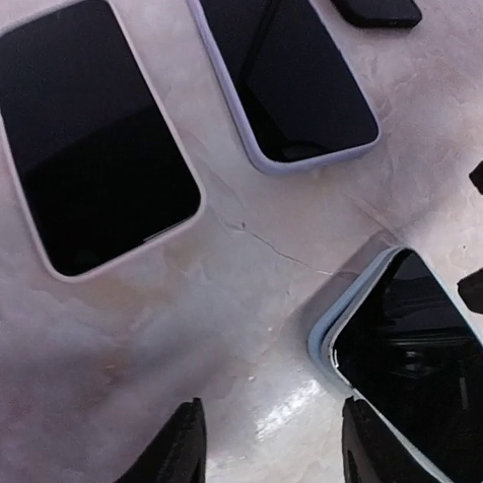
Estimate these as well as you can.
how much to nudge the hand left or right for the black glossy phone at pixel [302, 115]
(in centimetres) right by 1.6 centimetres
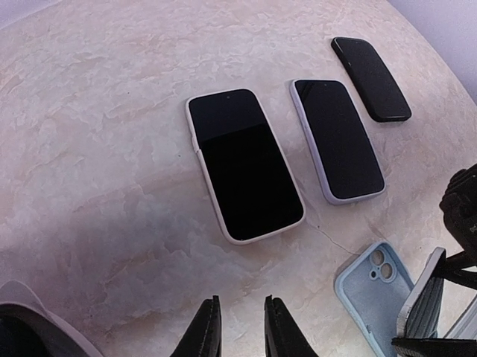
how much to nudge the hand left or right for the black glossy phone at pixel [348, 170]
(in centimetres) right by 10.9 centimetres
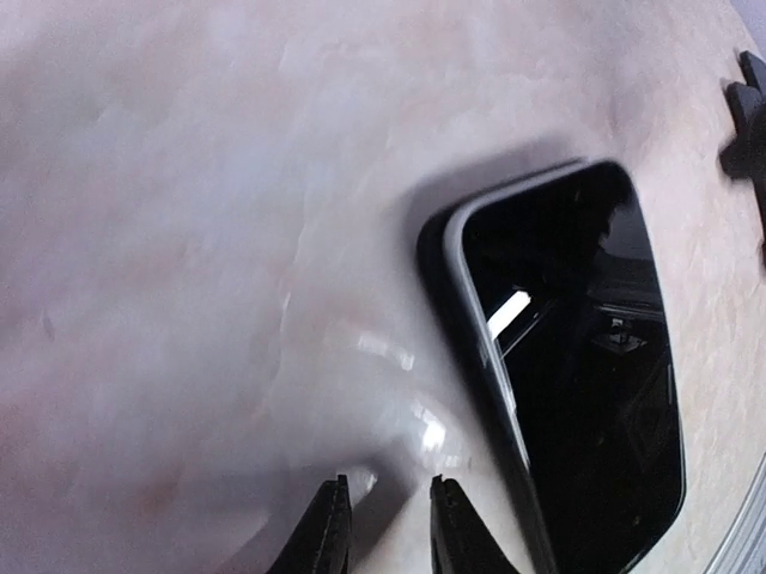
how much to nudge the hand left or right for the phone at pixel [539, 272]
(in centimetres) right by 4.0 centimetres
